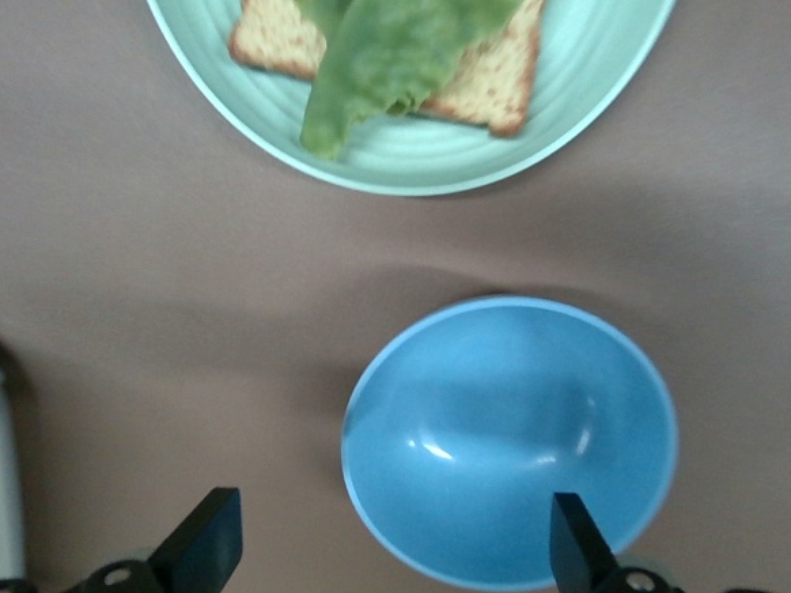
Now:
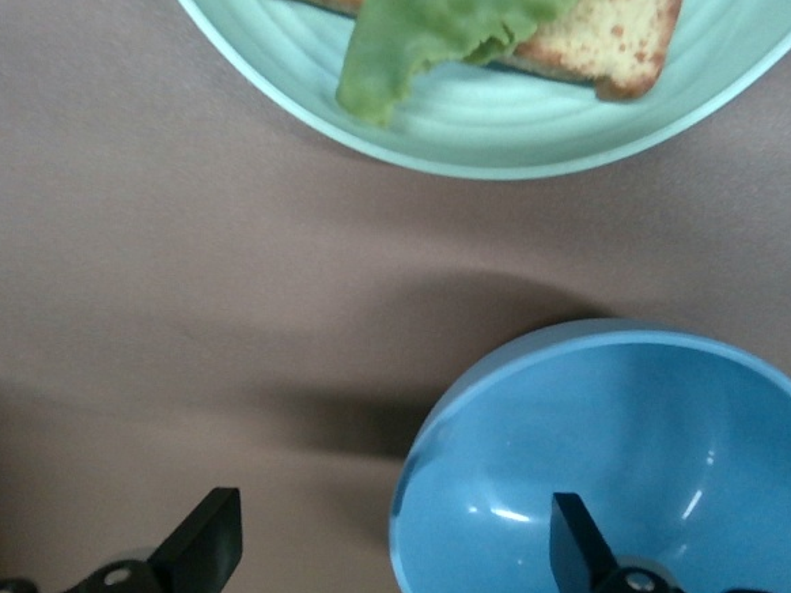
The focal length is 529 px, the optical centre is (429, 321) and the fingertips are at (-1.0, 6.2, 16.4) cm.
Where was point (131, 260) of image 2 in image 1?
[153, 262]
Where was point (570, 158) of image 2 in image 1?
[466, 179]
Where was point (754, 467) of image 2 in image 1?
[617, 406]
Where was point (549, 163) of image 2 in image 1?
[452, 183]
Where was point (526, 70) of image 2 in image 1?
[438, 117]
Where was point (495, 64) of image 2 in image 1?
[414, 115]
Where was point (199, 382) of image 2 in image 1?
[204, 357]
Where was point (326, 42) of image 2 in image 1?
[295, 101]
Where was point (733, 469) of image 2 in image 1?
[605, 412]
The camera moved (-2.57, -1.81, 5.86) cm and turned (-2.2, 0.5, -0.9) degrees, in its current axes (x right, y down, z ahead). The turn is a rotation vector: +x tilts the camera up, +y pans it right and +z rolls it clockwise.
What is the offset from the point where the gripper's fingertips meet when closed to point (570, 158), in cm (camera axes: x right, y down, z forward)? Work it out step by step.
In image 1: (466, 179)
Lens distortion: small
Corrected for the turn = (466, 179) rotated by (2.2, -0.5, 0.9) degrees = (464, 158)
Parallax in x = 464 − 570 = -106 px
Pixels from centre = 464 − 429 = 35 px
Depth = (focal length × move right − pixels from centre × move ahead) ÷ parallax = (529 × (-2.57) − 35 × 5.86) ÷ (-106) = (-1359.53 − 205.1) ÷ (-106) = -1564.63 ÷ (-106) = 14.8 cm
Right of the camera = (x − centre x) × depth ÷ focal length = (570 − 429) × 14.8 ÷ 529 = 3.9 cm
Down from the camera = (y − centre y) × depth ÷ focal length = (158 − 321) × 14.8 ÷ 529 = -4.6 cm
From the fingertips = (right, down, depth) − fingertips = (3.9, -4.6, 14.8) − (-1.0, 6.2, 16.4) = (4.9, -10.8, -1.6) cm
Between the fingers? no
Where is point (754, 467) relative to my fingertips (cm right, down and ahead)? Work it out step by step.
In image 1: (617, 406)
Lens distortion: small
Corrected for the turn = (617, 406) rotated by (2.2, -0.5, 0.9) degrees = (610, 388)
Parallax in x = 610 − 754 = -144 px
Pixels from centre = 610 − 429 = 181 px
Depth = (focal length × move right − pixels from centre × move ahead) ÷ parallax = (529 × (-2.57) − 181 × 5.86) ÷ (-144) = (-1359.53 − 1060.66) ÷ (-144) = -2420.19 ÷ (-144) = 16.8 cm
Right of the camera ≈ 10.5 cm
Down from the camera ≈ 4.7 cm
From the fingertips = (right, down, depth) − fingertips = (10.5, 4.7, 16.8) − (-1.0, 6.2, 16.4) = (11.5, -1.5, 0.4) cm
Between the fingers? no
